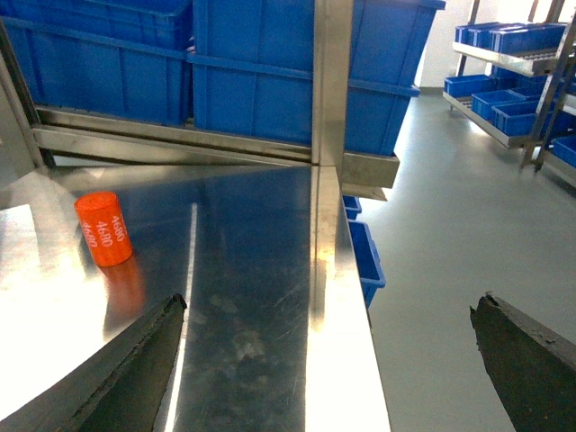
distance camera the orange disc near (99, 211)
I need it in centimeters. 41.3 centimeters
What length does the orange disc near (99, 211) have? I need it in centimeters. 9.3 centimeters
